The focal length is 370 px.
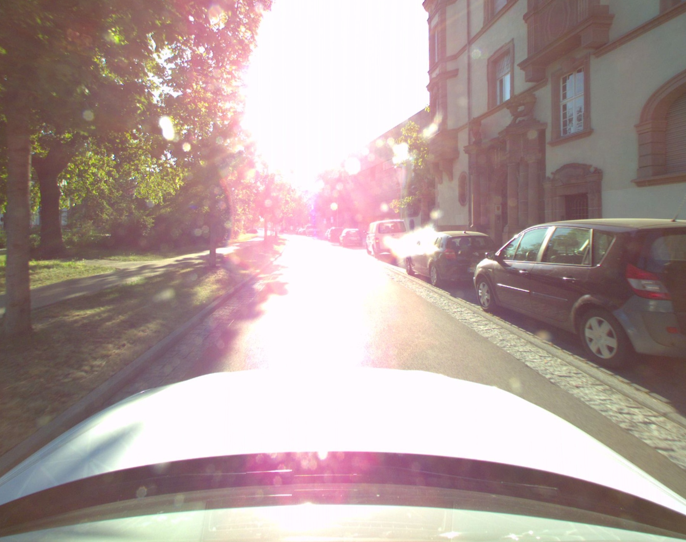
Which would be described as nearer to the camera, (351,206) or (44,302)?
(44,302)

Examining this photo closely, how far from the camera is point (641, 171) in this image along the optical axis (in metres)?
10.5

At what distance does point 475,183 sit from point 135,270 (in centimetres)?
1479

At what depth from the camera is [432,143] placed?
22.0m

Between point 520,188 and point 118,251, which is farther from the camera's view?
point 118,251

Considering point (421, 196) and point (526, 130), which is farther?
point (421, 196)

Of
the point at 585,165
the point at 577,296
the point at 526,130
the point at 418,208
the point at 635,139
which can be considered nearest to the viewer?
the point at 577,296

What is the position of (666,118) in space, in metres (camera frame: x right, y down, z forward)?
(8.57, -4.06, 10.21)

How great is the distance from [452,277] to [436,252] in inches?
28.8

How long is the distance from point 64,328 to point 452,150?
19975 mm

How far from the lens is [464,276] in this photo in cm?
939

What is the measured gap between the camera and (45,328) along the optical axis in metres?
4.39

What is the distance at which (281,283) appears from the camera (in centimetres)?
1008

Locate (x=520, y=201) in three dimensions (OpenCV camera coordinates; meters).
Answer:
(7.15, -2.87, 15.52)

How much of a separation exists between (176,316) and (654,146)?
12.5 m

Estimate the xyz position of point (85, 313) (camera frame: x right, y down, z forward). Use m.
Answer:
(-4.07, 0.65, 5.61)

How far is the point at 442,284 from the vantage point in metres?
10.2

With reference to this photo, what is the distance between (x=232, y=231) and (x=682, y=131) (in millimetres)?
38766

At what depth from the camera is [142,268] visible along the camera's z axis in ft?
39.6

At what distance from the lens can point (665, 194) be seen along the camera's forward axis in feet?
33.2

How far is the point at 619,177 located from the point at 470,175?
834cm

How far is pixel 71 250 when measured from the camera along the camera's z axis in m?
14.8

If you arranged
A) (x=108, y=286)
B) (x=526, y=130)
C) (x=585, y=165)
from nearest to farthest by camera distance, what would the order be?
(x=108, y=286), (x=585, y=165), (x=526, y=130)
